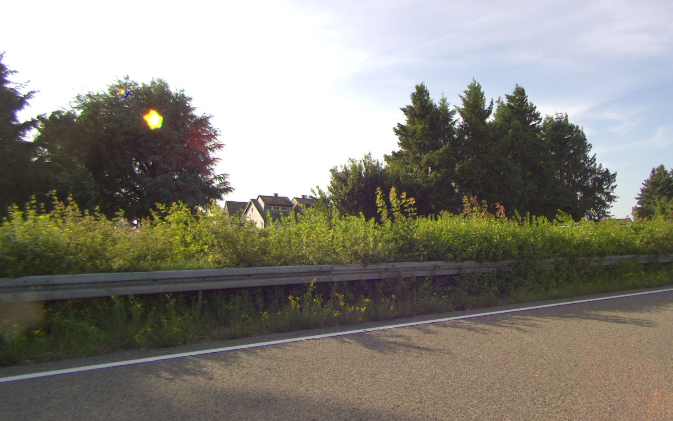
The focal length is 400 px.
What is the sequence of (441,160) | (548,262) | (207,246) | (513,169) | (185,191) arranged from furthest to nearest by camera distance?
(513,169), (441,160), (185,191), (548,262), (207,246)

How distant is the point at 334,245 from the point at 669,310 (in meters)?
6.28

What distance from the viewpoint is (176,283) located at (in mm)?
5797

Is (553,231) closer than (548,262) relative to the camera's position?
No

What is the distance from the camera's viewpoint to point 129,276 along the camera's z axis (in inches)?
216

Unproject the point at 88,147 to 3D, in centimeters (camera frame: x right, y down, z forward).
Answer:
(-1371, -334, 2277)

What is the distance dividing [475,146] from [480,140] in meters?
1.96

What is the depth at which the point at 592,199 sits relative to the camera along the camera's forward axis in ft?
153

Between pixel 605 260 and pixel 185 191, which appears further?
pixel 185 191

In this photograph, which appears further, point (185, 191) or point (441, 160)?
point (441, 160)

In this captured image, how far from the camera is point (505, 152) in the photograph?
39.2 metres

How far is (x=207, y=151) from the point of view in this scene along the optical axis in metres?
29.3

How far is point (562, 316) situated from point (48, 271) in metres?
7.66

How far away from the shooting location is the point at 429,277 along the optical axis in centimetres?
834

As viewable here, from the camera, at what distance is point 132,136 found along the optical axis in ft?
86.0

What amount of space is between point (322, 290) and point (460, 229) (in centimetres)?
368

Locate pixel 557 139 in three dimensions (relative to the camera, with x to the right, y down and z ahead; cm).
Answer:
(2561, -786, 4533)

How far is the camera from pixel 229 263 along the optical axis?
20.7 ft

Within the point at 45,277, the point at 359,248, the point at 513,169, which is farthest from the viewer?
the point at 513,169

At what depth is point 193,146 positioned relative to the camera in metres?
27.0

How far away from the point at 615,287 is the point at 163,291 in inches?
408

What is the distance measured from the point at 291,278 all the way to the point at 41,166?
807 inches

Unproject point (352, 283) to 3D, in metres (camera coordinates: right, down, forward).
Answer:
(0.32, 1.40, 7.92)
